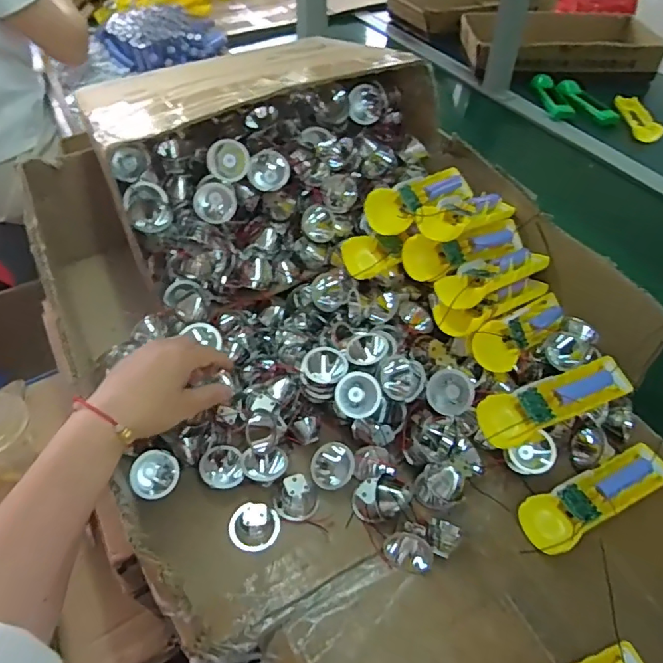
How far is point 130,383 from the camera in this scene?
15.63 inches

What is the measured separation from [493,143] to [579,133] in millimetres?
156

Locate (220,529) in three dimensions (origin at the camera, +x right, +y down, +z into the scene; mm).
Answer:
(-103, 183, 486)

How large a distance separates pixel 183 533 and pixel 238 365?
176 millimetres

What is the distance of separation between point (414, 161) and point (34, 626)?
54.3 centimetres

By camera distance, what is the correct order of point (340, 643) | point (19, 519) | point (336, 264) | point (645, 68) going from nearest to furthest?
point (19, 519), point (340, 643), point (336, 264), point (645, 68)

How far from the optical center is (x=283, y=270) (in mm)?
619

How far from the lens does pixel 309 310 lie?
61.9 centimetres

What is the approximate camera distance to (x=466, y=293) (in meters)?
0.529

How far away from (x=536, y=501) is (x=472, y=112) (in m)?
0.857

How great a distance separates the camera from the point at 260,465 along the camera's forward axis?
503 millimetres

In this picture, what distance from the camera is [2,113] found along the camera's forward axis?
965 mm

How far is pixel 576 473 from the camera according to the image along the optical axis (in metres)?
0.503

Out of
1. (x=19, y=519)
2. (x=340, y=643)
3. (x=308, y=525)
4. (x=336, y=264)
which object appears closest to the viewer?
(x=19, y=519)

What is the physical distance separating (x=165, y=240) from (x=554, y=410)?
1.409 ft

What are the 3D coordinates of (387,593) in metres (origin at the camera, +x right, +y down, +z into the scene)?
(0.048, 0.226, 0.453)

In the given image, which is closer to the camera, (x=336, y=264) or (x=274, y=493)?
(x=274, y=493)

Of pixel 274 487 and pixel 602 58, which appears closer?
pixel 274 487

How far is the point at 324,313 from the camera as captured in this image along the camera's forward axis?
2.023 ft

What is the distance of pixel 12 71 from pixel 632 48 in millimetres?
1120

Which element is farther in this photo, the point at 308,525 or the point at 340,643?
the point at 308,525

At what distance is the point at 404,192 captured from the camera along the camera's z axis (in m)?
0.560

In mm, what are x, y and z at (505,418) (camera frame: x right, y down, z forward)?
(166, 83, 501)
